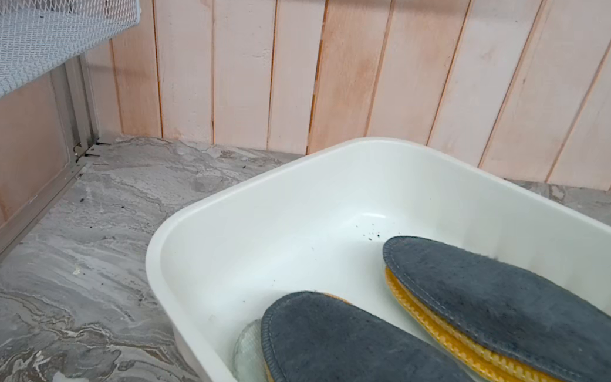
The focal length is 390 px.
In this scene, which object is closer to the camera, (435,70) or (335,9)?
(335,9)

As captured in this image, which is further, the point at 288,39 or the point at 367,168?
the point at 288,39

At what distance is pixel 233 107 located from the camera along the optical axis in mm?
439

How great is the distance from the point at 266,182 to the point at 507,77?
30.4 centimetres

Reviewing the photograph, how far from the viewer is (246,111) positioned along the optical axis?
442mm

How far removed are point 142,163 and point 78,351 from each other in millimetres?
218

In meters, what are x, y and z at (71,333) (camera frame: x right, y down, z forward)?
(-0.146, 0.083, 0.223)

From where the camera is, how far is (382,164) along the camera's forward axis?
0.333 meters

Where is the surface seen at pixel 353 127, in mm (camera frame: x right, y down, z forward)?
(48, -66, 453)

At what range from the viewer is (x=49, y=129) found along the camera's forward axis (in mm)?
403

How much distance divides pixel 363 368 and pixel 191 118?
0.336m

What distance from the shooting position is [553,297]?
0.845 ft

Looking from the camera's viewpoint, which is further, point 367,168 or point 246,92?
point 246,92

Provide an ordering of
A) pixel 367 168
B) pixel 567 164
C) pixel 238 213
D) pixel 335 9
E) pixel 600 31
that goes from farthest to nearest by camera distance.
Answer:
pixel 567 164
pixel 600 31
pixel 335 9
pixel 367 168
pixel 238 213

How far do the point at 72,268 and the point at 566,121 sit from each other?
494 millimetres

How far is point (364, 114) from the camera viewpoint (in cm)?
44.7

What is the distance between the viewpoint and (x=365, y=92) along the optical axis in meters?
0.437

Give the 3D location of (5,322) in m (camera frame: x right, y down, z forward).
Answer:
(-0.191, 0.078, 0.222)

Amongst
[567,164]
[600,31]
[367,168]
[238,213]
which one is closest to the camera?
[238,213]

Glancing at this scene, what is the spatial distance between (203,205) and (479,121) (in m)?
0.339

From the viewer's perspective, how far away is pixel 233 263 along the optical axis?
0.255 meters

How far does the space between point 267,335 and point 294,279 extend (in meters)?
0.071

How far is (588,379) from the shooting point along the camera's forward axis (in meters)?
0.211
